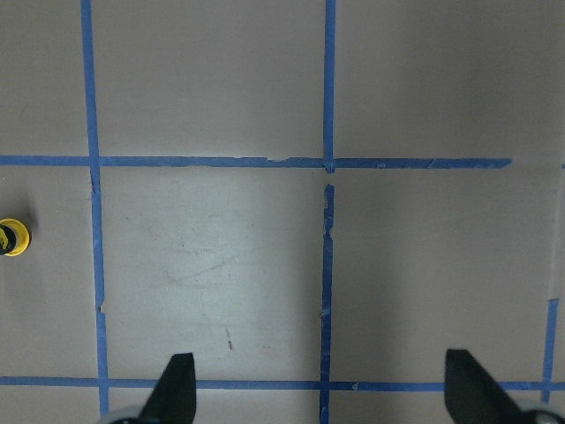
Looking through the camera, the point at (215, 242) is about 42.8 centimeters away.
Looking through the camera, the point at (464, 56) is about 40.5 centimeters away.
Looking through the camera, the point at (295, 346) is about 44.1 centimeters away.
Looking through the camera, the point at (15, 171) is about 42.1 centimeters away.
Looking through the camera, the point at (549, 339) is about 44.0 centimeters away.
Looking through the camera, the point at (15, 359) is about 44.5 centimeters away.
